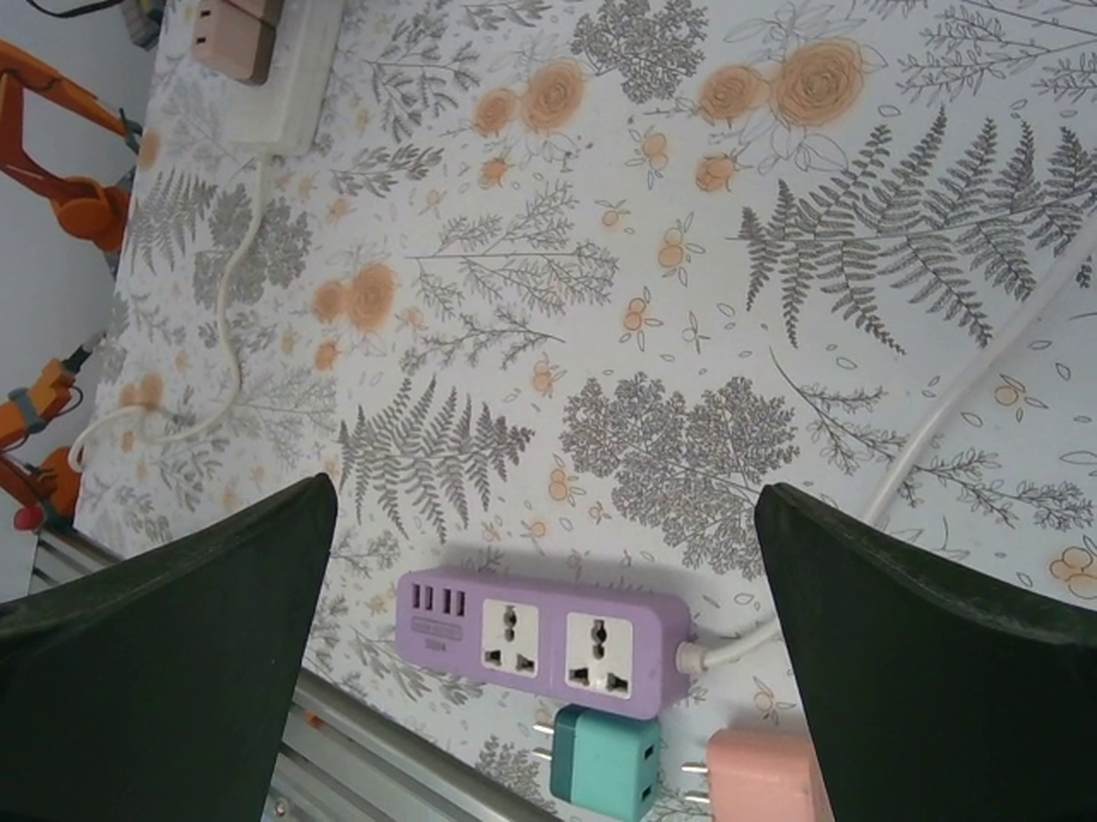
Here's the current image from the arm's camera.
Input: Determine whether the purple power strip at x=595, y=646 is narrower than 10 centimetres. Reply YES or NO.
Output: YES
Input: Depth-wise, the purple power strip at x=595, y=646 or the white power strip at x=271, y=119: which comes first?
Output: That's the purple power strip.
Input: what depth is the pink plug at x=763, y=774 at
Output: 26.3 centimetres.
